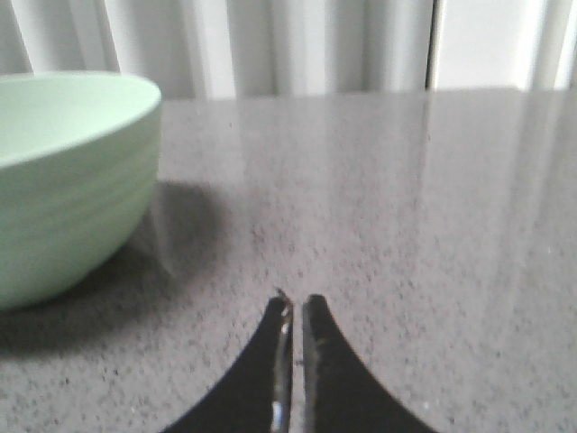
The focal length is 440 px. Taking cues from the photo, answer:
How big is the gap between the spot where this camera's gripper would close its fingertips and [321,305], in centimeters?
1.7

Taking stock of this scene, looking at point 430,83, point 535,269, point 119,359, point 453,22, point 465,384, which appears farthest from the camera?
point 430,83

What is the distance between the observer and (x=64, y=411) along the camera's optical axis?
0.186 m

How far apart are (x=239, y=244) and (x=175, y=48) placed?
45.0 centimetres

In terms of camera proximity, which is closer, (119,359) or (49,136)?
(119,359)

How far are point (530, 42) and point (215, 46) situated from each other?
1.395 feet

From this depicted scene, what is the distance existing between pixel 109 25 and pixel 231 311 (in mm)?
543

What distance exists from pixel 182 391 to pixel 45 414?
0.056 meters

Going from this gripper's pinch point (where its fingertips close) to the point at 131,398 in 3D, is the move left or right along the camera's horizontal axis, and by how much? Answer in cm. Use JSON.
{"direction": "left", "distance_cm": 6.9}

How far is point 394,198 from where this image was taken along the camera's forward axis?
346 millimetres

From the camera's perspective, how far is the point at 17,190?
0.178m

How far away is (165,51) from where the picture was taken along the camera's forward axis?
25.19 inches

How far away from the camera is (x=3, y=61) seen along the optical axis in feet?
2.156

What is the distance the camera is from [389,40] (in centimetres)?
62.1

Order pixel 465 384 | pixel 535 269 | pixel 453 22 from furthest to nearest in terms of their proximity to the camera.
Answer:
pixel 453 22
pixel 535 269
pixel 465 384

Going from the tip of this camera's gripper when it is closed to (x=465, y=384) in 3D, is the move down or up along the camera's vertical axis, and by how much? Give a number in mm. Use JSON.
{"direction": "down", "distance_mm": 44}

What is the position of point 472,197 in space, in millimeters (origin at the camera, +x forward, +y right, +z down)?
(342, 139, -8)

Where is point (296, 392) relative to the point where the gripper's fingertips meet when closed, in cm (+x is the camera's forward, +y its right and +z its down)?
(-2.4, 0.0, 0.7)

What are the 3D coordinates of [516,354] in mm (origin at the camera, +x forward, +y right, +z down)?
(203, 102, 67)

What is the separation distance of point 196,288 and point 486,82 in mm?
542

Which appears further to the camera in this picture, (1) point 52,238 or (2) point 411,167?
(2) point 411,167

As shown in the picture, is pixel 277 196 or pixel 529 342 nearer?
pixel 529 342

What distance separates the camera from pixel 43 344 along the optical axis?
0.221 meters

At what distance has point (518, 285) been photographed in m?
0.246

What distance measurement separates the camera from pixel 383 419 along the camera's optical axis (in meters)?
0.063

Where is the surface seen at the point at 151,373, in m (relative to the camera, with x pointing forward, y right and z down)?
(0.201, -0.064, 0.076)

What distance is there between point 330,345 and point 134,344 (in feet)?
0.534
